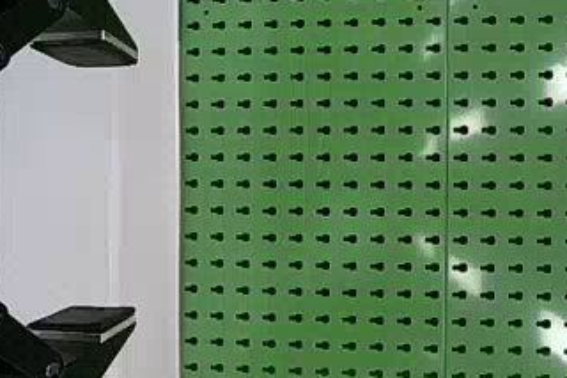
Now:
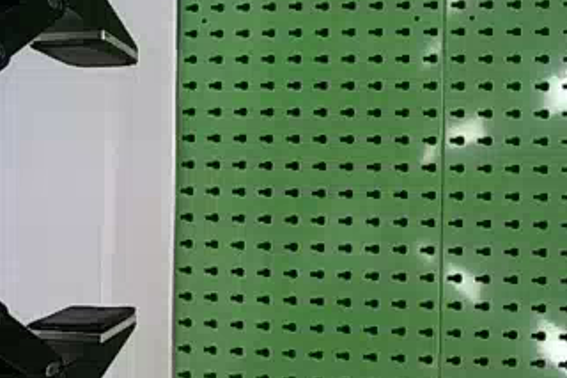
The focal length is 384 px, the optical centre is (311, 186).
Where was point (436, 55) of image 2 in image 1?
[439, 45]
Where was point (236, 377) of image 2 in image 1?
[243, 368]
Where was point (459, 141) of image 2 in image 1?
[463, 130]
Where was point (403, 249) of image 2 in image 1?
[408, 239]
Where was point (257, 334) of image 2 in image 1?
[264, 325]
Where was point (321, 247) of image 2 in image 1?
[326, 238]
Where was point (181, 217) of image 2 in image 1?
[186, 210]
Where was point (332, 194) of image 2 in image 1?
[336, 185]
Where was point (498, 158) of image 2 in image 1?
[503, 148]
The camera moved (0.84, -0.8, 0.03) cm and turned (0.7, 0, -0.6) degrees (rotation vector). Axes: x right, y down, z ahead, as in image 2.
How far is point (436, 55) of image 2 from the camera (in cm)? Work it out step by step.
Same point in image 1: (439, 45)
Lens distortion: small
Without the rotation = (439, 45) rotated by (-0.7, 0, 0.6) degrees = (440, 52)
Shift in x = 440 - 436 = 4 px, too small to triangulate
Depth by eye ≈ 69.3 cm
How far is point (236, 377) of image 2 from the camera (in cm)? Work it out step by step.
Same point in image 1: (243, 368)
Lens distortion: small
Without the rotation = (243, 368) rotated by (-0.7, 0, 0.6) degrees = (241, 373)
Shift in x = 241 - 236 = 5 px, too small to triangulate
Depth by eye ≈ 70.6 cm
